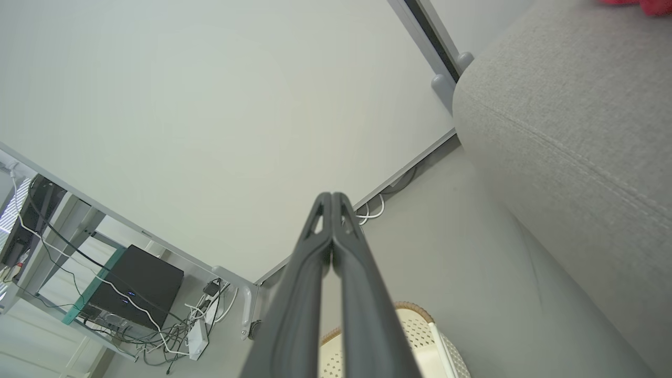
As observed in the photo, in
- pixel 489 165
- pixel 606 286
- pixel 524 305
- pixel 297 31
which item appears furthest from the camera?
pixel 297 31

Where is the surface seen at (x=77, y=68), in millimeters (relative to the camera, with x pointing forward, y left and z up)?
(574, 604, 282)

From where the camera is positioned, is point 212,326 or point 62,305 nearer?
point 212,326

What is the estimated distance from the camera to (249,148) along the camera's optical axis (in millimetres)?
719

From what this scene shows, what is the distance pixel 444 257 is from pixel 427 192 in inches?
8.92

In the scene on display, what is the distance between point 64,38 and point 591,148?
36.70 inches

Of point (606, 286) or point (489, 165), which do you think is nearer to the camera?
point (606, 286)

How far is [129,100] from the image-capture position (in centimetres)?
62.2

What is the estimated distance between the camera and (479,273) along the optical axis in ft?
1.735

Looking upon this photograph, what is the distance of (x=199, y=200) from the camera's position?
79.1 cm

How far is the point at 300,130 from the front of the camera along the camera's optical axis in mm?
706

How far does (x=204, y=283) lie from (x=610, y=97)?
1976 millimetres

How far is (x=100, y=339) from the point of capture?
1531 mm

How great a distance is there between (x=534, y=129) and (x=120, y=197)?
0.991 metres

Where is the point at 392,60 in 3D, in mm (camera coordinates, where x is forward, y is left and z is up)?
(632, -145, 317)

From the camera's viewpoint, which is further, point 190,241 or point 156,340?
point 156,340

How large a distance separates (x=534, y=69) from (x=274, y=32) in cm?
52.0

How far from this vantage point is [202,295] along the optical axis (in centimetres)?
157.7

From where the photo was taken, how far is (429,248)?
0.653 metres

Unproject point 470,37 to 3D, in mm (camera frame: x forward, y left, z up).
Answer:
(621, -338, 374)

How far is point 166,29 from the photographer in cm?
55.3

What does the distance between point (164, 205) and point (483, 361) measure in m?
0.900

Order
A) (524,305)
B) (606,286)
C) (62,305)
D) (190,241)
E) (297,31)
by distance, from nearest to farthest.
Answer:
(606,286), (524,305), (297,31), (190,241), (62,305)
